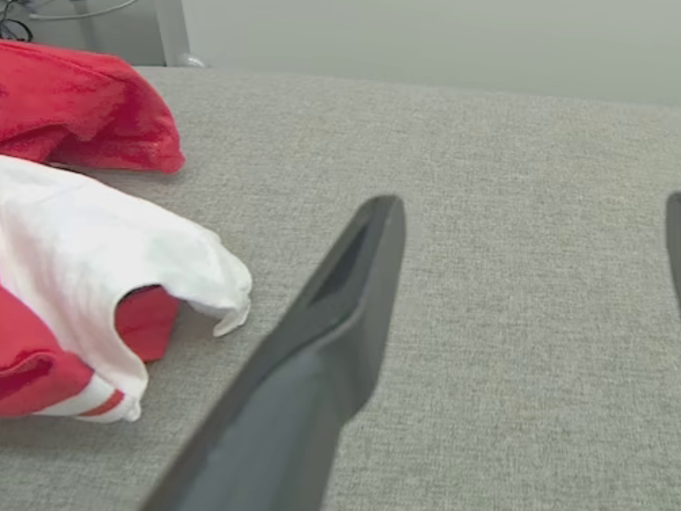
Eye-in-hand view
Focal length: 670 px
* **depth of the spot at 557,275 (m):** 0.275
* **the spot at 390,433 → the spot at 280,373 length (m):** 0.161
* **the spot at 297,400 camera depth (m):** 0.077
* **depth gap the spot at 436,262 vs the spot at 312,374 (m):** 0.209
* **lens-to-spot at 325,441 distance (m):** 0.079
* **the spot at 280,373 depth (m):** 0.079
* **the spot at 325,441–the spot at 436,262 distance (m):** 0.214
